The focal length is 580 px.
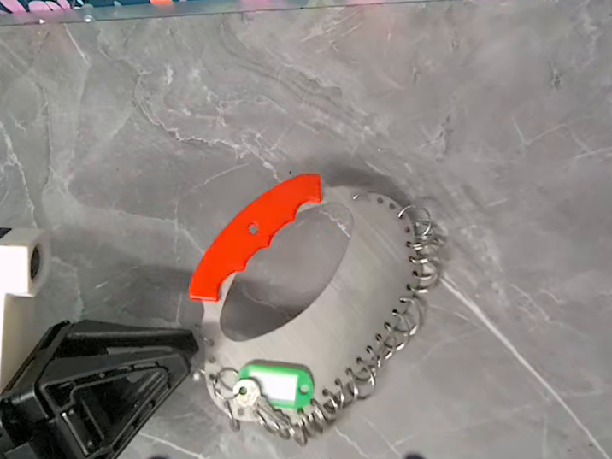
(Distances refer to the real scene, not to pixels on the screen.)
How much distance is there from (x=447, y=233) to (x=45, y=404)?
27.2 cm

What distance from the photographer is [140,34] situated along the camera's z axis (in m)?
0.62

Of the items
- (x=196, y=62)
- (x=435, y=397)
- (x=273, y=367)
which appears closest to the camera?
(x=435, y=397)

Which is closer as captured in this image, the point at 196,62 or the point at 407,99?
the point at 407,99

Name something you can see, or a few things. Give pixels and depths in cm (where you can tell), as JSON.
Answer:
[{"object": "keyring", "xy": [414, 282]}, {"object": "green key tag", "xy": [278, 385], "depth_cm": 40.0}]

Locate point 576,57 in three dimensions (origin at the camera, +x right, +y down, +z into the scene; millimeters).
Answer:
(202, -123, 432)

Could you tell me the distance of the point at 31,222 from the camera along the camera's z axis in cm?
55.8

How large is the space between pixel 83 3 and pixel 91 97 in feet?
0.59

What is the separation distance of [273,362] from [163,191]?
192 millimetres

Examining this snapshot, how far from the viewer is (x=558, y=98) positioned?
424 millimetres

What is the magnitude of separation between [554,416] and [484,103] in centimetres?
21.1

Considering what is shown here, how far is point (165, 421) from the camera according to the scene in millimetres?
427

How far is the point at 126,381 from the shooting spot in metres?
0.35

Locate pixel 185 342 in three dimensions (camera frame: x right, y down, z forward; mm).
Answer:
(-73, 62, 356)

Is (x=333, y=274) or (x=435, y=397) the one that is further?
(x=333, y=274)

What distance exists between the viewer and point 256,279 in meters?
0.45

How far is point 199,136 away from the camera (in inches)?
20.82

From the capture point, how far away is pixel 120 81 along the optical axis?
600mm
